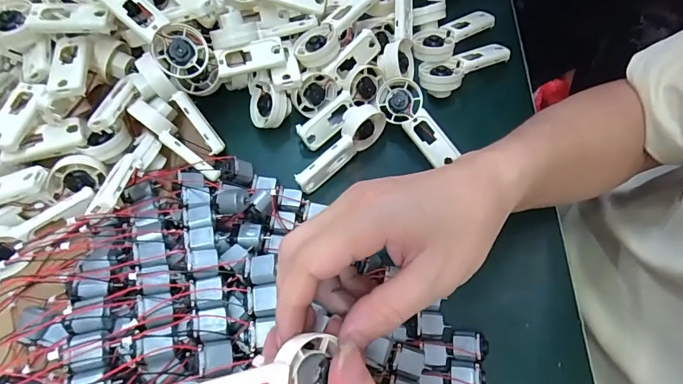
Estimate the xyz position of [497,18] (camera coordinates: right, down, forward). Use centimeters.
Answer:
(15.5, -17.2, 39.1)

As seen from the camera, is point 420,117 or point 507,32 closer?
point 420,117

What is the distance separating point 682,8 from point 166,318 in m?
0.48

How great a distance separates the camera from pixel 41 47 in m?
0.31

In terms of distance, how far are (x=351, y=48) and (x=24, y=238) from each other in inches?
11.35

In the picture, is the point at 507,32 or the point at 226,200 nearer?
the point at 226,200

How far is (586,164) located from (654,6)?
0.23 metres

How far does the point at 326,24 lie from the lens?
348mm

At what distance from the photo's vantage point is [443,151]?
33.7 centimetres

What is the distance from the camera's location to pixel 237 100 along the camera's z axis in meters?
0.37

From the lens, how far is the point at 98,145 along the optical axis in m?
0.31

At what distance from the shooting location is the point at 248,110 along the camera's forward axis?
0.37 metres

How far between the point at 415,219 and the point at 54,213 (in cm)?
26.8

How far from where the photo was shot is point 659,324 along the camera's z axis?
0.29 meters

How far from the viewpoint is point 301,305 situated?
195mm

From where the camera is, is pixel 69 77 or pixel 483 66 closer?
pixel 69 77

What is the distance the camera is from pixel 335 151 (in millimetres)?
330

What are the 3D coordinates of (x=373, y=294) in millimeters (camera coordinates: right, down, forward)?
(16, 51, 197)

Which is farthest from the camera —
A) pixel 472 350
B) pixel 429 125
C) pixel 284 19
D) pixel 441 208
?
pixel 284 19

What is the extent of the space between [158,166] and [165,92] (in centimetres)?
5.9

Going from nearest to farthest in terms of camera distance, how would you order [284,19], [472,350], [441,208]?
[441,208]
[472,350]
[284,19]

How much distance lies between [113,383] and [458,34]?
0.38m

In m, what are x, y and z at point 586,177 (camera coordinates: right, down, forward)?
(0.175, -0.011, 0.282)
